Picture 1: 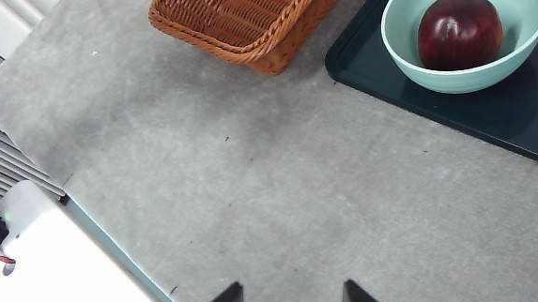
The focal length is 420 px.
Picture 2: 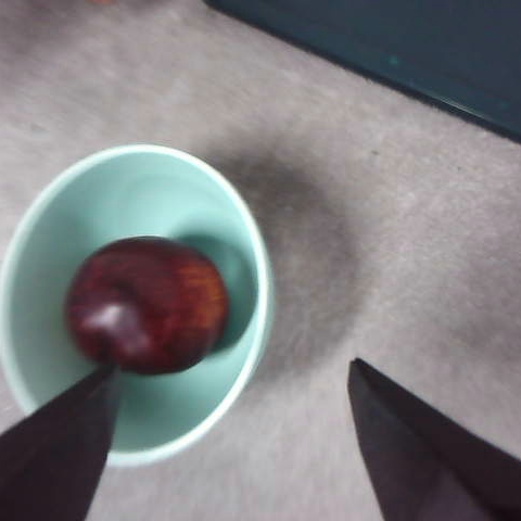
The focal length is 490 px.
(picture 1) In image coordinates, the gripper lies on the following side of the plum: left.
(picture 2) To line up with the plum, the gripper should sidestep left.
